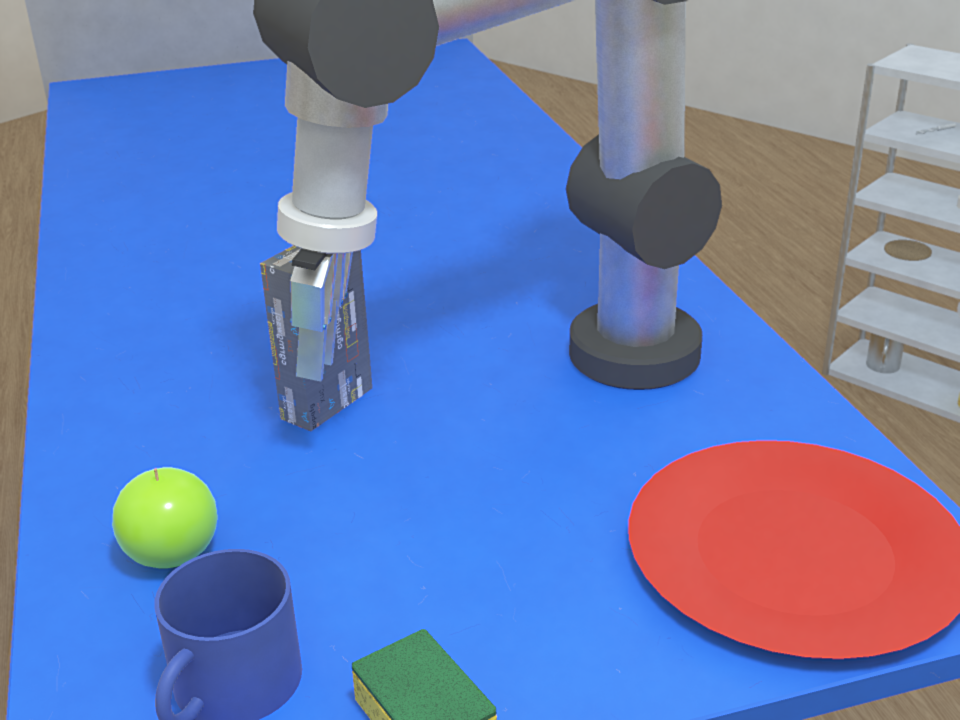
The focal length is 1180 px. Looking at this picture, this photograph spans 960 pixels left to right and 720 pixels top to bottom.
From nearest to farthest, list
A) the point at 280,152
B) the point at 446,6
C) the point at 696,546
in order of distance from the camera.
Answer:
the point at 446,6 < the point at 696,546 < the point at 280,152

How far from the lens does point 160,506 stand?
904mm

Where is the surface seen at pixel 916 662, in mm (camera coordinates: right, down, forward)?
(312, 216, 839)

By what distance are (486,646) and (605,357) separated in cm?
37.5

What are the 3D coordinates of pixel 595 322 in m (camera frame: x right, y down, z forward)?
(0.118, -0.038, 1.203)

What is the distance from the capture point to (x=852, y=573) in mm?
914

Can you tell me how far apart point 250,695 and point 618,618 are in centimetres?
27.6

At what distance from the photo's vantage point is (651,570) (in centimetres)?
90.5

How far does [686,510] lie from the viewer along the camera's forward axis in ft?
3.21

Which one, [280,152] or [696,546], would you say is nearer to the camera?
[696,546]

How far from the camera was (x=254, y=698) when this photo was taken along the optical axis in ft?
2.61

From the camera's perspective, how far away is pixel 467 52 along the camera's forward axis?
2.15 metres

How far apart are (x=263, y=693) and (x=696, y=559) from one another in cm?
35.1

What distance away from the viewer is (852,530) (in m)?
0.96

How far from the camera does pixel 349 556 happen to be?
95.2cm

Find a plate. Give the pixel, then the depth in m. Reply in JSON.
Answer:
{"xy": [799, 549], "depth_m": 0.940}

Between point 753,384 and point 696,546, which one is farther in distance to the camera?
point 753,384

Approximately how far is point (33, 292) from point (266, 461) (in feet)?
7.33
